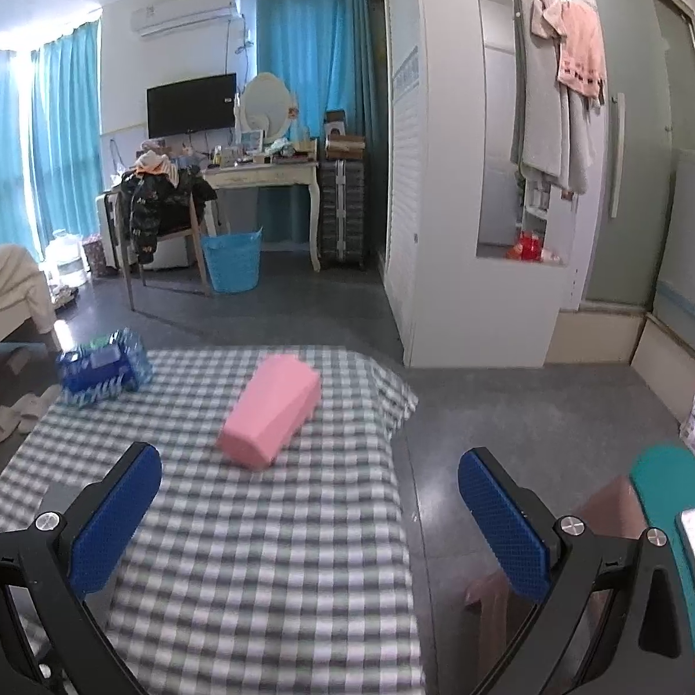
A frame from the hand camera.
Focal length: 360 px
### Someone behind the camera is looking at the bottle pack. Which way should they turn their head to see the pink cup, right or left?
right

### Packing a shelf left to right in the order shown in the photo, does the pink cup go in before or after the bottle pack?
after

